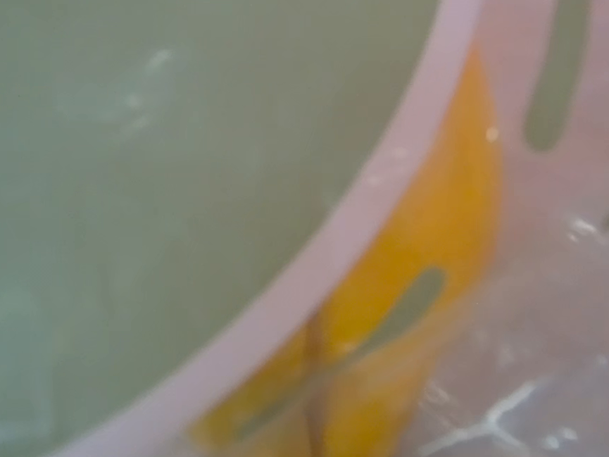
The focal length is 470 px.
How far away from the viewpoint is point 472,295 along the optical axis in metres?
0.131

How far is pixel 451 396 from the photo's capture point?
0.418ft

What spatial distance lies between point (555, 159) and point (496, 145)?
0.016 meters

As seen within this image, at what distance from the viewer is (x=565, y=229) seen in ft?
0.432

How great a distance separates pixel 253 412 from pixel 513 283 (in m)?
0.081

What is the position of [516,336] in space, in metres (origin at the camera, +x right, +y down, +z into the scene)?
(0.056, 0.026, 0.129)

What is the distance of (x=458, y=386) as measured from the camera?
128mm

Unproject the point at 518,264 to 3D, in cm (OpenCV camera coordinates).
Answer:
(5.8, 0.8, 13.1)

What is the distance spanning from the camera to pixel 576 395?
0.411ft

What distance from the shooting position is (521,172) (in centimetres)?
13.5

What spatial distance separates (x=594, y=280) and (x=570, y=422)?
0.034 meters

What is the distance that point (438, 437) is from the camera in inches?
4.97

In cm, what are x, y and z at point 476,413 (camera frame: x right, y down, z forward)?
(4.4, 4.3, 12.6)

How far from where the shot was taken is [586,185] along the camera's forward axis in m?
0.133

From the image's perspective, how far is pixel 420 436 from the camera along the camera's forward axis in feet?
0.415
